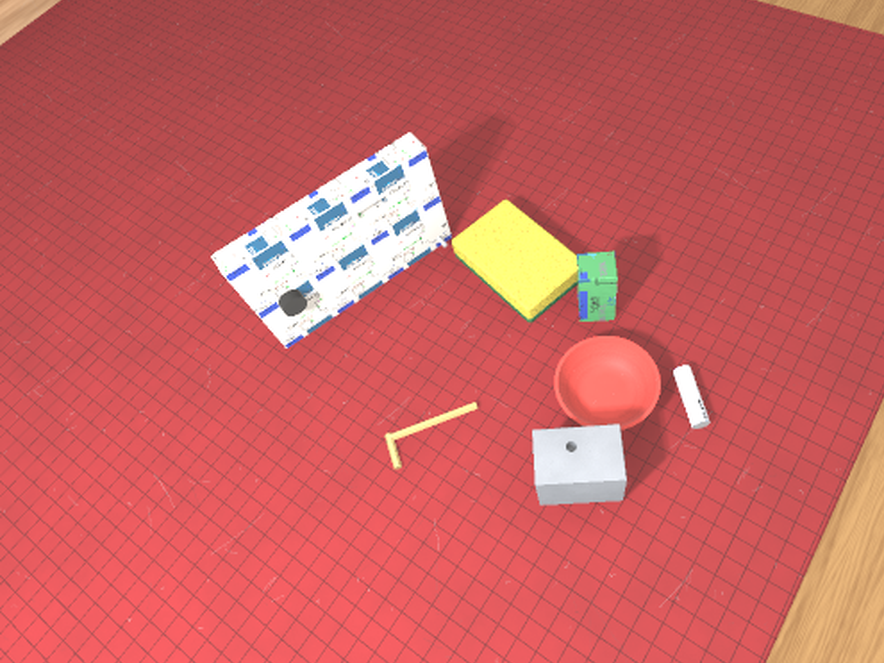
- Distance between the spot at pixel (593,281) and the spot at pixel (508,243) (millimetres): 109 mm
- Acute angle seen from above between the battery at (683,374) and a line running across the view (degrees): 83°
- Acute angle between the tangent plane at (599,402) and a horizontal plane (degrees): 1°
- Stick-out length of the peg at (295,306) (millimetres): 10 mm
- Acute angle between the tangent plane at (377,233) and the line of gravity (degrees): 0°
